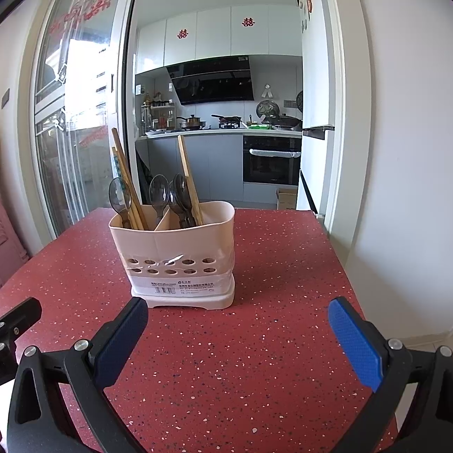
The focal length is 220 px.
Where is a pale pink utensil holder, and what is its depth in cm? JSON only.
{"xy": [172, 265], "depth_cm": 24.1}
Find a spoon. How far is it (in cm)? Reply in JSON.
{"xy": [120, 195], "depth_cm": 24.4}
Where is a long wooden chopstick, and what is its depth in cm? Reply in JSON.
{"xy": [197, 214], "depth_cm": 27.3}
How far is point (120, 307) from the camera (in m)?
0.27
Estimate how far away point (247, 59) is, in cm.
147.4
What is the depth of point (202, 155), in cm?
186.0
